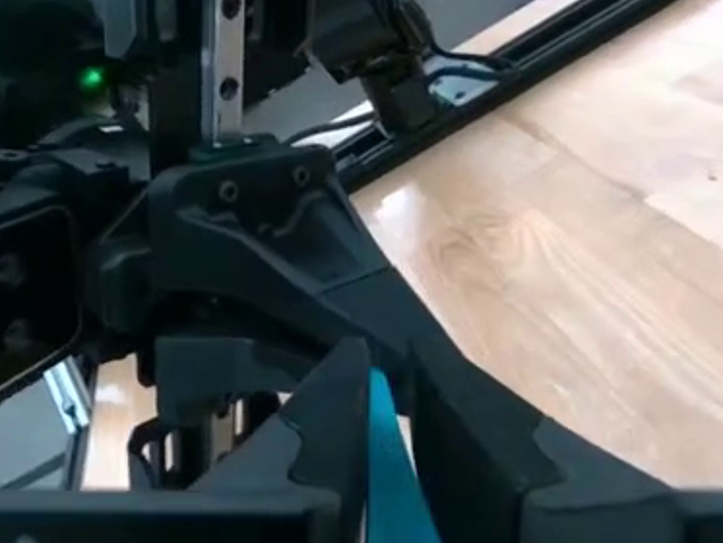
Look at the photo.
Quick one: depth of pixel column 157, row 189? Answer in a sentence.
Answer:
The distance from the camera to pixel column 157, row 189 is 14.6 centimetres.
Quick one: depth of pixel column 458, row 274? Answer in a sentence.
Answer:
The distance from the camera to pixel column 458, row 274 is 42.6 centimetres.
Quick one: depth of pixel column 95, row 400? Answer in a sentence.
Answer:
The distance from the camera to pixel column 95, row 400 is 52.8 centimetres.
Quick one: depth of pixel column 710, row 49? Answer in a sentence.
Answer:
The distance from the camera to pixel column 710, row 49 is 48.3 centimetres.
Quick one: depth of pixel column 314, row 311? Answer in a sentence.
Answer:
The distance from the camera to pixel column 314, row 311 is 14.5 centimetres.
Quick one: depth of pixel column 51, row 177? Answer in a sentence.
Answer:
The distance from the camera to pixel column 51, row 177 is 16.3 centimetres.
